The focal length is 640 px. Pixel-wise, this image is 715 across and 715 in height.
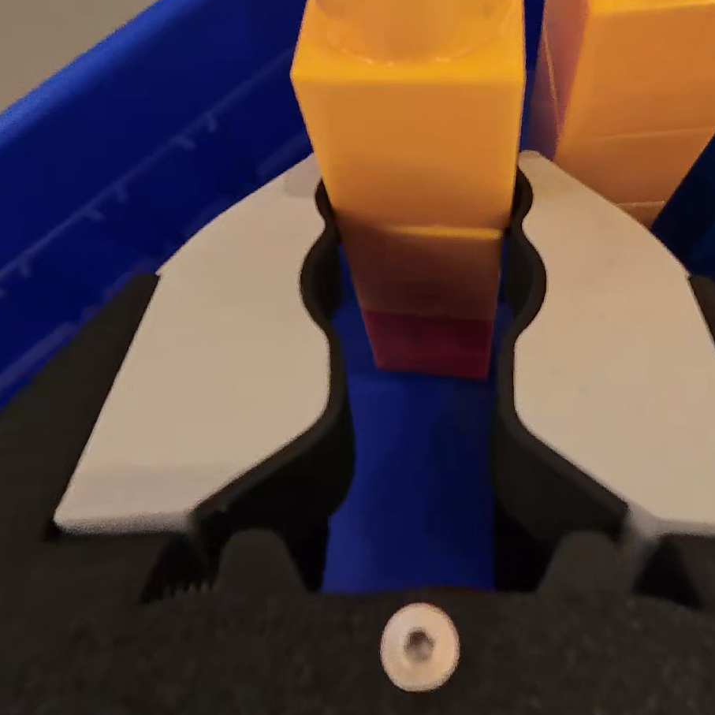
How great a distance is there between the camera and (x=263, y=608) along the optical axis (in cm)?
5.9

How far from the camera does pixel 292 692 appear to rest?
0.06 m

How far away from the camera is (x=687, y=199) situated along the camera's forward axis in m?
0.16

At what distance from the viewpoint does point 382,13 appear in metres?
0.07

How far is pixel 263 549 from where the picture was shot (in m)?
0.07

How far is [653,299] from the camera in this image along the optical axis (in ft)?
0.28
